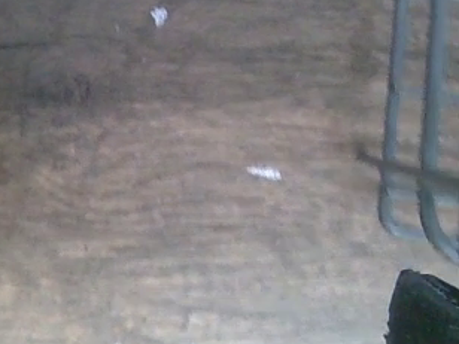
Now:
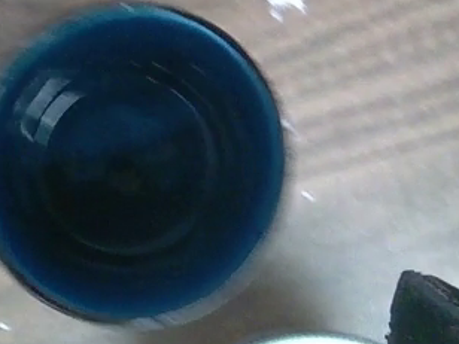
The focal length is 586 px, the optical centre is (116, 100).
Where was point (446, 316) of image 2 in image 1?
on the gripper
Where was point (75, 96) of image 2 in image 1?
out of view
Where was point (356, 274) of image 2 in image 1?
out of view
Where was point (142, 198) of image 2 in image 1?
out of view
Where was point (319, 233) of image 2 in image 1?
out of view
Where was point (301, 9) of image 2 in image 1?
out of view
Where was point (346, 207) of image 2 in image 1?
out of view
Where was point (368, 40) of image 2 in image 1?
out of view
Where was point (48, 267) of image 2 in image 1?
out of view
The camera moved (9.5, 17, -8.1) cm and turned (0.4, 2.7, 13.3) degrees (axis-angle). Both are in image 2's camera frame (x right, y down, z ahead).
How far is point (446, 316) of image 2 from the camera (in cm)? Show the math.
Same point in image 1: it moves with the camera, so can't triangulate
Estimated depth ≈ 7.8 cm
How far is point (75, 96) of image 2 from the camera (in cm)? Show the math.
Same point in image 1: out of view, so can't triangulate
Estimated depth ≈ 24.3 cm
